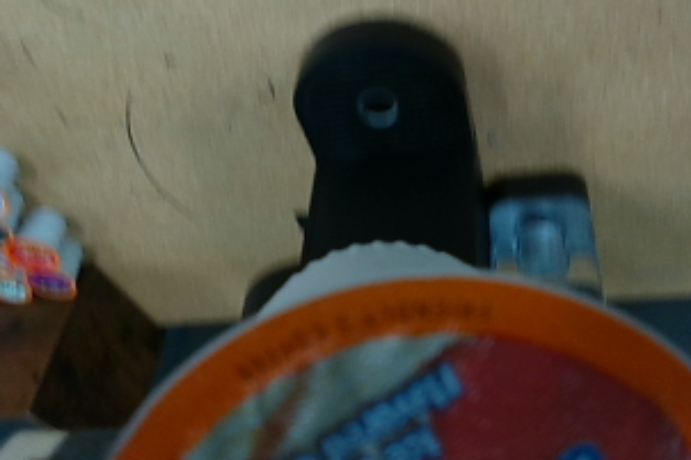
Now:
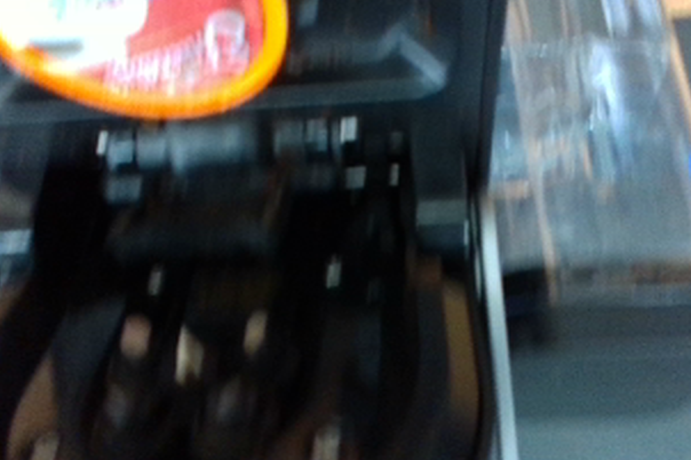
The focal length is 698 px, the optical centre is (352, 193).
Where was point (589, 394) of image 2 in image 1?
out of view
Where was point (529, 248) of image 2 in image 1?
out of view
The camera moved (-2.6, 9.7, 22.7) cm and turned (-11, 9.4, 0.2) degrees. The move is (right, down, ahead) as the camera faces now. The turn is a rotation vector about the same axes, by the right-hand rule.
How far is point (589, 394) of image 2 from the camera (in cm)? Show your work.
Same point in image 1: out of view, so can't triangulate
Depth ≈ 23.8 cm
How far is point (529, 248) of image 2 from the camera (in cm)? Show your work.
Same point in image 1: out of view, so can't triangulate
Depth ≈ 21.4 cm
